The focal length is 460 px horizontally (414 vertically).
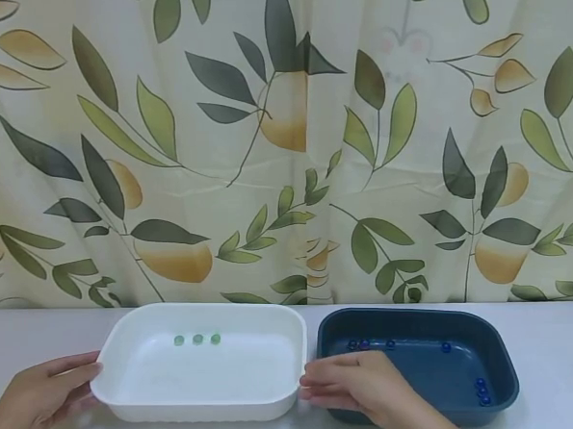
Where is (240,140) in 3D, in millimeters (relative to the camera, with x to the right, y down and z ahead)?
(-53, -97, 556)

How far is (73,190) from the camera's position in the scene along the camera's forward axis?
2.070ft

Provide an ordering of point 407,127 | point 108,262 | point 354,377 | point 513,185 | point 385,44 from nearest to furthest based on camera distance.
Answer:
point 354,377, point 385,44, point 407,127, point 513,185, point 108,262

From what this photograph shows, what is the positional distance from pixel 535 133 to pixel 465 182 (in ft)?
0.368

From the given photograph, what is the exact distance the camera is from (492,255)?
66.4 cm

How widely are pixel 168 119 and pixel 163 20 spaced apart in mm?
110

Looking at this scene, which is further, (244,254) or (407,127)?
(244,254)

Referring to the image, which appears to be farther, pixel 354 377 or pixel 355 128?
pixel 355 128

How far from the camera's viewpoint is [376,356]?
1.587 feet

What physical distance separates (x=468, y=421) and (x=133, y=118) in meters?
0.556

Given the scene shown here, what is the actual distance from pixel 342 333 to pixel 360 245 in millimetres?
142

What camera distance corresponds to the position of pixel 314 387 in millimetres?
490

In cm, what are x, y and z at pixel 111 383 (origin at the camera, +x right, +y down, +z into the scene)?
(-20.2, 22.0, 57.0)

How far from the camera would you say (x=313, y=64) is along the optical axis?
485 mm

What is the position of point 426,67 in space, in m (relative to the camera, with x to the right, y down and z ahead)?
(0.156, -0.183, 0.500)

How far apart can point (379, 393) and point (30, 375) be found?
14.35 inches

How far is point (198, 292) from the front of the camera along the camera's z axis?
71.6cm

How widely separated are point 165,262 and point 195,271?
0.042 meters

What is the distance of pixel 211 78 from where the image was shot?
49.9cm

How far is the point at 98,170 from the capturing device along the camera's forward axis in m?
0.596

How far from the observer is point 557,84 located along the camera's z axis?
1.697 ft

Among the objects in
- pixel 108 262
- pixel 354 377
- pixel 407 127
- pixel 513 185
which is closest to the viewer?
pixel 354 377

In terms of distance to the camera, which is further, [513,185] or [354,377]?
[513,185]
